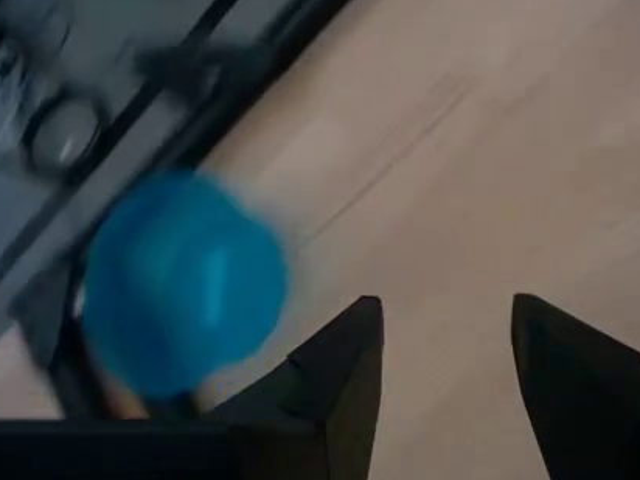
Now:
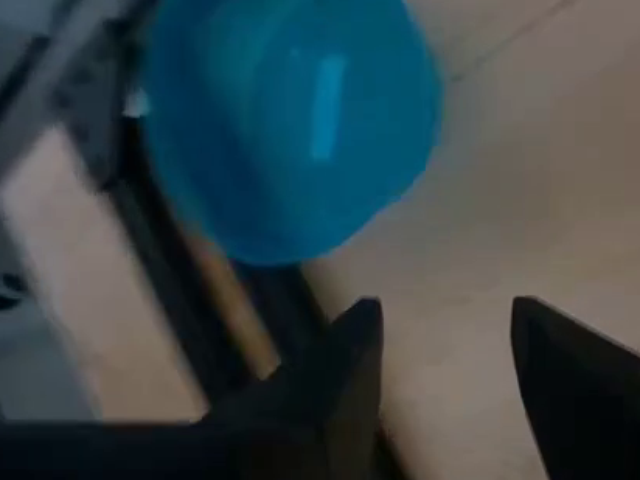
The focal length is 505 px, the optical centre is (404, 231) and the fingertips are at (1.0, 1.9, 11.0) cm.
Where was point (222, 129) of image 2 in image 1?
[143, 311]
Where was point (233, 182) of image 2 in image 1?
[149, 347]
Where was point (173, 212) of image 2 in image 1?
[102, 382]
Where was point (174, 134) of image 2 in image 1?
[107, 318]
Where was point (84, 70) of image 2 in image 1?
[40, 284]
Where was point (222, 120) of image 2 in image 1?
[143, 304]
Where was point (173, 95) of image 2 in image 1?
[106, 290]
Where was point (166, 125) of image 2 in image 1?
[100, 310]
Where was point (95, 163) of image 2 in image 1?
[41, 352]
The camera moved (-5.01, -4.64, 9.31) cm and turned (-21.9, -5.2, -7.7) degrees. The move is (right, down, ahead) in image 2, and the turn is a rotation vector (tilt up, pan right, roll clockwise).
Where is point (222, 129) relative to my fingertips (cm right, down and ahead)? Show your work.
Same point in image 1: (143, 311)
Lens distortion: small
Corrected for the turn = (143, 311) rotated by (21.9, 5.2, 7.7) degrees = (198, 84)
Disparity in y = 84 - 129 = -45 px
Pixels from centre = 84 - 231 = -147 px
Depth = (focal length * move down - pixels from centre * move ahead) / disparity = (505 * (-4.64) - (-147) * 9.31) / (-45) = (-2343.2 - (-1368.57)) / (-45) = -974.63 / (-45) = 21.7 cm
Right of the camera = (x - centre x) * depth / focal length = (222 - 404) * 21.7 / 505 = -7.8 cm
Down from the camera = (y - centre y) * depth / focal length = (129 - 231) * 21.7 / 505 = -4.4 cm
Offset = (right, down, depth) - fingertips = (-7.8, -4.4, 21.7) - (1.0, 1.9, 11.0) = (-8.8, -6.3, 10.7) cm
If I closed now, would that point be between the fingertips? no
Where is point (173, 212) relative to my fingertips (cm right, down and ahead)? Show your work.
Same point in image 1: (102, 382)
Lens distortion: small
Corrected for the turn = (102, 382) rotated by (21.9, 5.2, 7.7) degrees = (164, 147)
Disparity in y = 147 - 212 = -65 px
Pixels from centre = 147 - 231 = -84 px
Depth = (focal length * move down - pixels from centre * move ahead) / disparity = (505 * (-4.64) - (-84) * 9.31) / (-65) = (-2343.2 - (-782.04)) / (-65) = -1561.16 / (-65) = 24.0 cm
Right of the camera = (x - centre x) * depth / focal length = (173 - 404) * 24.0 / 505 = -11.0 cm
Down from the camera = (y - centre y) * depth / focal length = (212 - 231) * 24.0 / 505 = -0.9 cm
Offset = (right, down, depth) - fingertips = (-11.0, -0.9, 24.0) - (1.0, 1.9, 11.0) = (-12.0, -2.8, 13.0) cm
If I closed now, would that point be between the fingertips? no
